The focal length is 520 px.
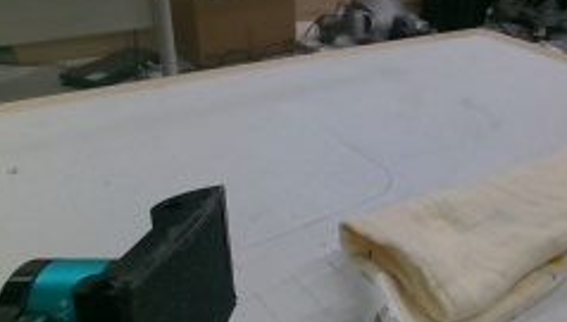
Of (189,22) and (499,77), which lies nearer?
(499,77)

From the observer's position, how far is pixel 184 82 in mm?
465

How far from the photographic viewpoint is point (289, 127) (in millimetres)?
383

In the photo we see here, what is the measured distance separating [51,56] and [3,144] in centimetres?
240.0

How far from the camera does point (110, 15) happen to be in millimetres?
1920

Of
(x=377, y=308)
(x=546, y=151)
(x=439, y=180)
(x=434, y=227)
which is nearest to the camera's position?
(x=377, y=308)

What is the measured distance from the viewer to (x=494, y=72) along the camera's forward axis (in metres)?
0.496

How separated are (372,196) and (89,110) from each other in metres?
0.228

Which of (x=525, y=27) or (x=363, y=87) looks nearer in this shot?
(x=363, y=87)

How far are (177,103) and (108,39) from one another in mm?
2307

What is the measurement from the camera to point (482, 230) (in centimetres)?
24.1

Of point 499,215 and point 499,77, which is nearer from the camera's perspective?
point 499,215

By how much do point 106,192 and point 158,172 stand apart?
3.2 centimetres

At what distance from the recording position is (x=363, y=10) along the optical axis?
2.611 meters

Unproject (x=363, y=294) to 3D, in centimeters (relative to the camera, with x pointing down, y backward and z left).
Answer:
(5.6, -21.4, -3.4)

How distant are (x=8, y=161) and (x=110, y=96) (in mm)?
108

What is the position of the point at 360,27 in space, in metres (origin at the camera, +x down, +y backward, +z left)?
(-0.670, -2.621, -0.397)

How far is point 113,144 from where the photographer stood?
36.2 cm

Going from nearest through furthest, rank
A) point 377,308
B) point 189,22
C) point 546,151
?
1. point 377,308
2. point 546,151
3. point 189,22

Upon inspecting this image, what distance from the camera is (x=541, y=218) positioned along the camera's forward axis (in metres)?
0.238

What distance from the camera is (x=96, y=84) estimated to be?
226.7 centimetres

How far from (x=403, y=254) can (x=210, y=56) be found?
2.403 metres

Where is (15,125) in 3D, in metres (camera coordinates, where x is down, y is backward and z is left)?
(-0.023, -0.387, 0.178)
